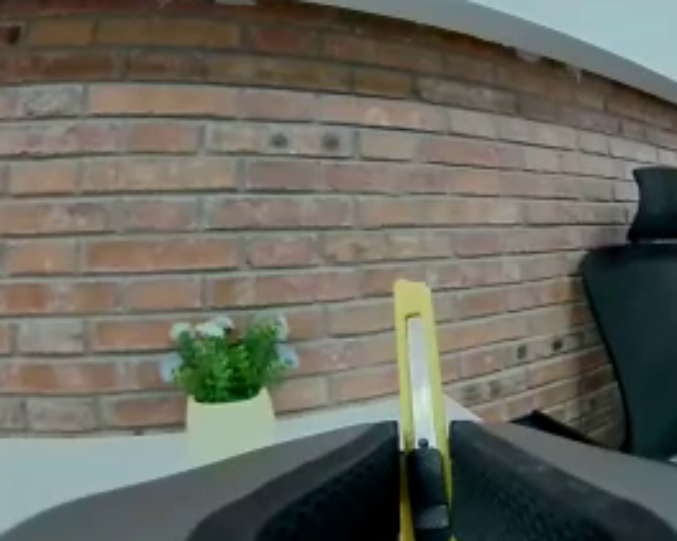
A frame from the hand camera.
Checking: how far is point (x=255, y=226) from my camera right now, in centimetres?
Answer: 62.9 cm
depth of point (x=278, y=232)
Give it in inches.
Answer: 25.1 in
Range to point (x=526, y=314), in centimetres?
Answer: 77.4 cm
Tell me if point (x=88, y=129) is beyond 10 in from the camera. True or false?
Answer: true
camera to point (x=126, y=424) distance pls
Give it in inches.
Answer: 23.6 in
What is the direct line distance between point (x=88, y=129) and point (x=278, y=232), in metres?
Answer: 0.346 m
